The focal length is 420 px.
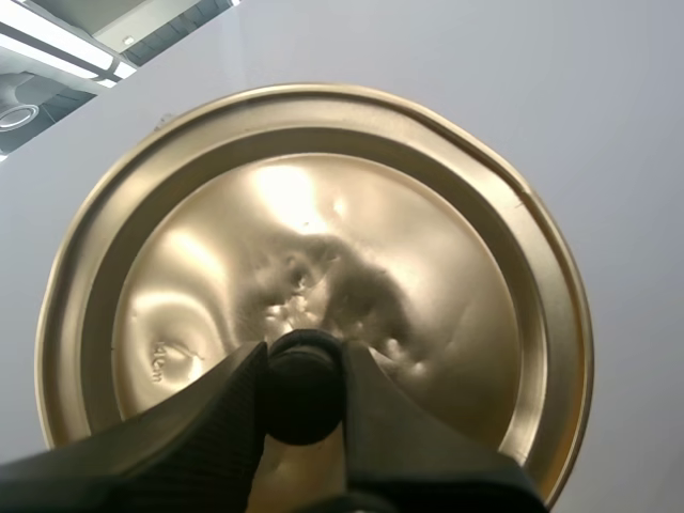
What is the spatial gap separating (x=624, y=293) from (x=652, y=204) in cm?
7.8

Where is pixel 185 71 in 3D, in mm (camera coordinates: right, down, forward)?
(-135, -152, 340)

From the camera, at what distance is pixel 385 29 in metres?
0.340

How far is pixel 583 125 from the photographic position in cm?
32.1

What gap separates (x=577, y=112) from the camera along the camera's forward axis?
1.053 feet

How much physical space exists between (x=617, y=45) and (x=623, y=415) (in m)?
0.325

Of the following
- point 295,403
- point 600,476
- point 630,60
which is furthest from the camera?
point 600,476

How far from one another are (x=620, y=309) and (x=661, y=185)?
10.9 centimetres

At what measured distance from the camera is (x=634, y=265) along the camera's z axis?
1.145 ft

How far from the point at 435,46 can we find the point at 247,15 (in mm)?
160

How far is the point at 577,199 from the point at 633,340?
0.148 meters

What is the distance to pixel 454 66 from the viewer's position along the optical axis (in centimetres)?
32.8

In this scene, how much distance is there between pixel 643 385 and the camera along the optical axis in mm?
382

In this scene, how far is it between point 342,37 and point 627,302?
1.093ft

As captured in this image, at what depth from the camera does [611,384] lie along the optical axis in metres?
0.379

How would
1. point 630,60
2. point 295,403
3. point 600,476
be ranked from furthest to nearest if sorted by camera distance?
point 600,476 > point 630,60 > point 295,403

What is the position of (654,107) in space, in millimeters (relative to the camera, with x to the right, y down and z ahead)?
(236, -115, 318)

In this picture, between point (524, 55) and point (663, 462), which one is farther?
point (663, 462)

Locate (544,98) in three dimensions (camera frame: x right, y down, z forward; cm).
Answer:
(15.2, -12.2, 32.1)

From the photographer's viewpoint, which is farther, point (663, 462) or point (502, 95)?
point (663, 462)

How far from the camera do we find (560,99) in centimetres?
32.1

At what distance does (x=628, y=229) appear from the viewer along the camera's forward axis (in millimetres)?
338

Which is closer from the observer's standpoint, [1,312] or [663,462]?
[1,312]
